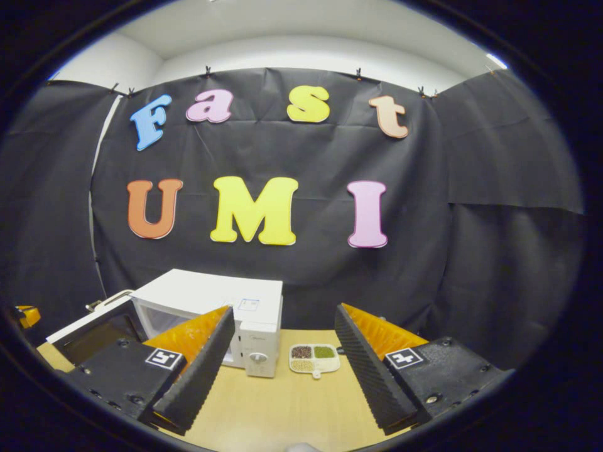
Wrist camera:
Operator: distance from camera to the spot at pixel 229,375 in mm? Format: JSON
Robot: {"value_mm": 419}
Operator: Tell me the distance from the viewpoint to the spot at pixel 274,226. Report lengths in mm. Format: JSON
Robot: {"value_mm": 816}
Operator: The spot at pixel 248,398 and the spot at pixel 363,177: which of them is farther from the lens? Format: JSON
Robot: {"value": "spot at pixel 363,177"}
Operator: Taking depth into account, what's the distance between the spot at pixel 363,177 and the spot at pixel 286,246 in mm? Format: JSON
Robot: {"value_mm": 451}
